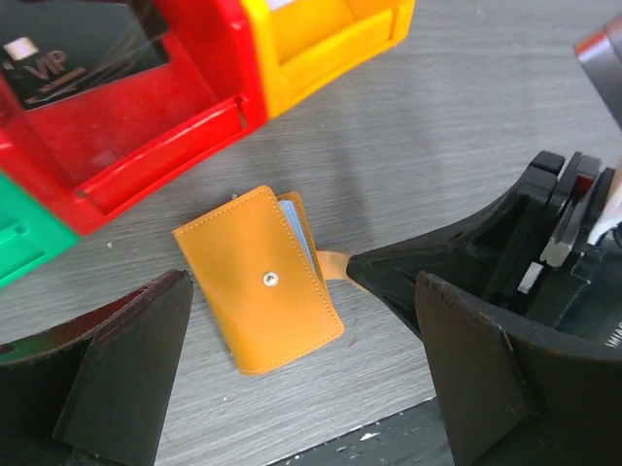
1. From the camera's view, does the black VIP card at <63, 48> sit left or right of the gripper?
left
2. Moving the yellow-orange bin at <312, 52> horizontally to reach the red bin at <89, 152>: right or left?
left
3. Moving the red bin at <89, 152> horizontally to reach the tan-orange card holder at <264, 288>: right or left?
right
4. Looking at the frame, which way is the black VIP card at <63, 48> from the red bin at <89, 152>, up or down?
up
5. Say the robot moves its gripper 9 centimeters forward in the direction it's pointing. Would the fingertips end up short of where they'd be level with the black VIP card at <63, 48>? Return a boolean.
true
